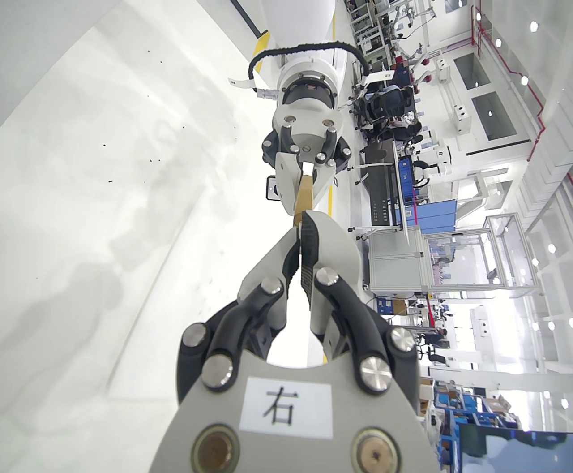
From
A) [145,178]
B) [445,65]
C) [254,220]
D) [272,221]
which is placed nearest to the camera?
[145,178]

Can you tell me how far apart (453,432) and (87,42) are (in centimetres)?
561.9

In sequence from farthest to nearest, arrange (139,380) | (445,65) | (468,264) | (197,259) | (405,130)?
(445,65), (405,130), (468,264), (197,259), (139,380)

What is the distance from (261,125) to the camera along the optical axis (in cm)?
51.3

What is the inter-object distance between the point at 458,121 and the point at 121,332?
310.87 inches

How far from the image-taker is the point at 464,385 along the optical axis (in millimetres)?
4858

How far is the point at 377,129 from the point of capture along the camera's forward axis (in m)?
4.71

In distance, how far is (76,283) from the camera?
0.680 ft

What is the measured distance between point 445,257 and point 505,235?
29.67 inches

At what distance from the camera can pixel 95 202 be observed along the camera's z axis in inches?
9.21

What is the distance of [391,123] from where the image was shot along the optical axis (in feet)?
14.67

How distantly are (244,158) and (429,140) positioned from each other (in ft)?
16.13

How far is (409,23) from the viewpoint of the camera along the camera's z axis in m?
4.96

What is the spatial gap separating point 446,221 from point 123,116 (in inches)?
299.02

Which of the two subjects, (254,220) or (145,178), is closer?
(145,178)

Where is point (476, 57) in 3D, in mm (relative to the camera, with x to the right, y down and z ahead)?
(5380, -4760, 5558)

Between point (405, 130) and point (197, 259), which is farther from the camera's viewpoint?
point (405, 130)

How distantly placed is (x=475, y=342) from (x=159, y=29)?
756.9 cm

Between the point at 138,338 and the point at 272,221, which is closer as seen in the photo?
the point at 138,338

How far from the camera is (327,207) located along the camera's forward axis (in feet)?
8.46

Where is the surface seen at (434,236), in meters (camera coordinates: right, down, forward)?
(2.104, 0.183, 3.010)

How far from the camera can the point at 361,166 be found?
11.166 ft

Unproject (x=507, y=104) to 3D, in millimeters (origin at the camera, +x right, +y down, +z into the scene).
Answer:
(5712, -3110, 5059)
